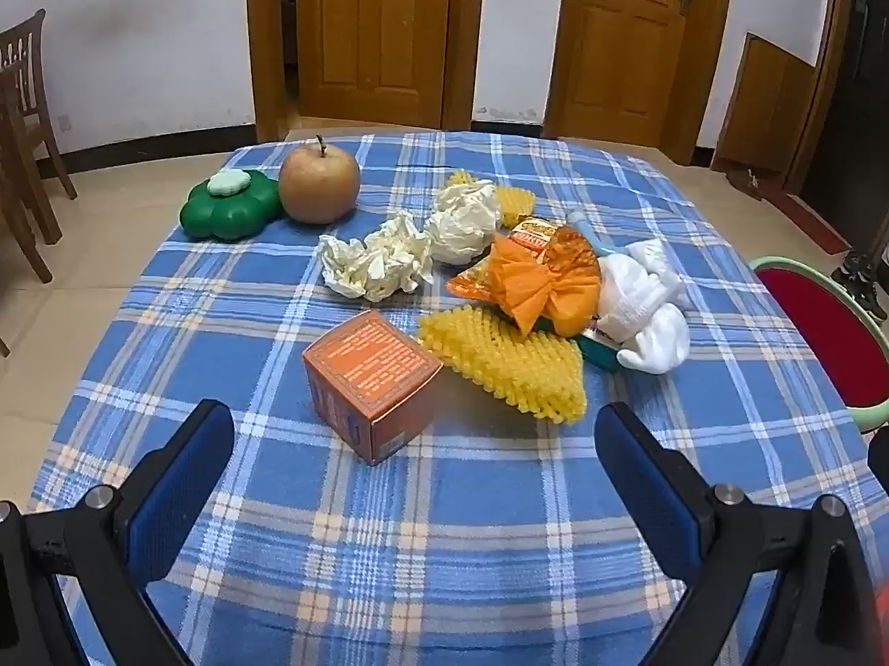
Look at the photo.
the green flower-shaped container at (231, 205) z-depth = 0.322 metres.
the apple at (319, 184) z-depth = 0.316 metres.
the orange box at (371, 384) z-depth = 0.174 metres.
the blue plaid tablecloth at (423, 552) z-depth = 0.156 metres.
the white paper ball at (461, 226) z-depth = 0.286 metres.
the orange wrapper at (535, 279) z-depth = 0.226 metres.
